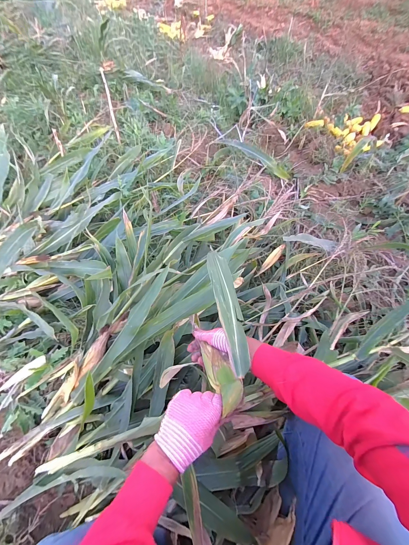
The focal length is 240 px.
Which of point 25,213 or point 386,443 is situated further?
point 25,213

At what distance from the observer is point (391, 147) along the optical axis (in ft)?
5.342

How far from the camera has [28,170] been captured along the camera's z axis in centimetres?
133.6

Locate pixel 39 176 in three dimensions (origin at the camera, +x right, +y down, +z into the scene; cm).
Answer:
(-89.3, -52.0, 130.0)

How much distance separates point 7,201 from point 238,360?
142.4 centimetres

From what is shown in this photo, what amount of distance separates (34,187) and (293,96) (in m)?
1.800

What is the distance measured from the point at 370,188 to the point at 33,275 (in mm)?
1754

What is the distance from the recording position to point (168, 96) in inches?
72.73

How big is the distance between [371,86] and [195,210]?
6.281ft

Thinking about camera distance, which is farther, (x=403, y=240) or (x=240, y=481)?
(x=403, y=240)

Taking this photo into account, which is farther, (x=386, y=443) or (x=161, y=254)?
(x=161, y=254)

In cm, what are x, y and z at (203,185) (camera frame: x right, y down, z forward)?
(-0.8, -49.0, 134.8)

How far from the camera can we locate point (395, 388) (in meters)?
0.723

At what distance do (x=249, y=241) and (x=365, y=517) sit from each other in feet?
3.047

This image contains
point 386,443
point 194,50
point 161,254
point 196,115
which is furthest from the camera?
point 194,50

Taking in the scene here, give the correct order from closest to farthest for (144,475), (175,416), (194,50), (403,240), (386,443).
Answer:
1. (386,443)
2. (144,475)
3. (175,416)
4. (403,240)
5. (194,50)

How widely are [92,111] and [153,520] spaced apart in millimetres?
2349

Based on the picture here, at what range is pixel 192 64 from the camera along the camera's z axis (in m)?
2.088

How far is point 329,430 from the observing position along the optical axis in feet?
1.188

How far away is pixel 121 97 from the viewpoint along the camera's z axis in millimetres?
1958

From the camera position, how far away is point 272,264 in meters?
0.998

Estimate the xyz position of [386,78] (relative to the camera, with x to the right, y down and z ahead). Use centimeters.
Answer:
(138.6, -148.1, 182.9)

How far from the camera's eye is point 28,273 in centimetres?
100.5
